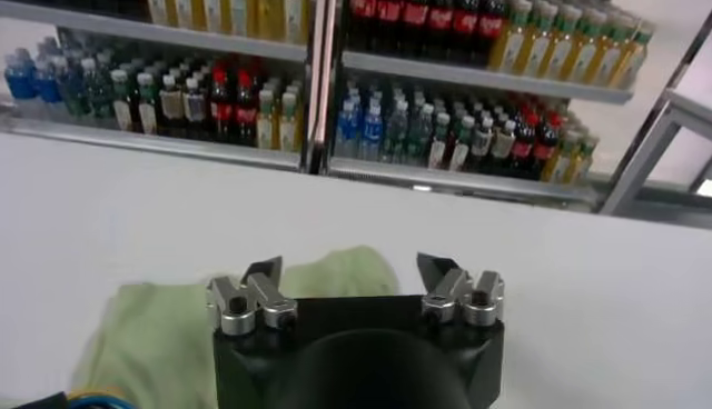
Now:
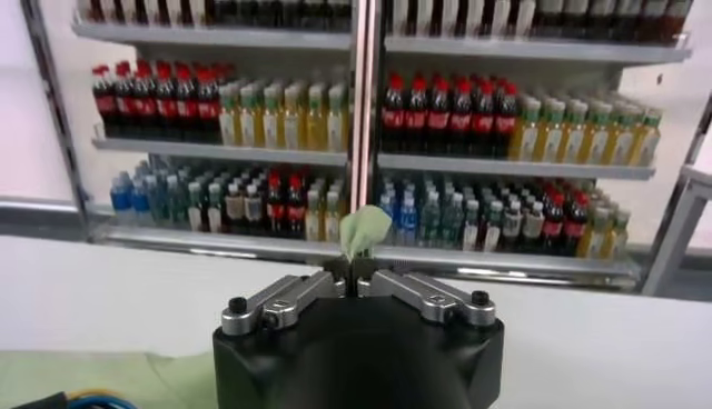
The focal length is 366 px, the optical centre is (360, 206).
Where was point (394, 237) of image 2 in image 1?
[356, 149]
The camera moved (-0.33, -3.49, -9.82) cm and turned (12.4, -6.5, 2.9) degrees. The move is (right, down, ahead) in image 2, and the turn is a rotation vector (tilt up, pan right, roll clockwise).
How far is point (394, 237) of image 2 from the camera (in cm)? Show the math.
In image 1: (356, 149)
Lens distortion: small
Without the rotation = (356, 149) rotated by (-12.4, 6.5, -2.9) degrees = (397, 228)
Parallax in y = 228 - 237 = -9 px, too small to triangulate
Estimated depth ≈ 116.6 cm
